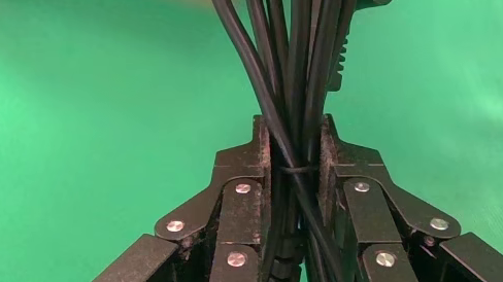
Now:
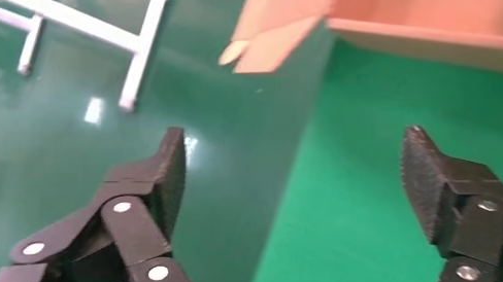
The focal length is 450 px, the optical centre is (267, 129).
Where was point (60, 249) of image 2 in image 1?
on the gripper
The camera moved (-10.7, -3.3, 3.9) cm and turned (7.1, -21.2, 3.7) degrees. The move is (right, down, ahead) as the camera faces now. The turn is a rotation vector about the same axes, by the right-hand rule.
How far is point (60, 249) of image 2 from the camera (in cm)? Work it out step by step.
Same point in image 1: it moves with the camera, so can't triangulate
Depth by eye ≈ 9.9 cm
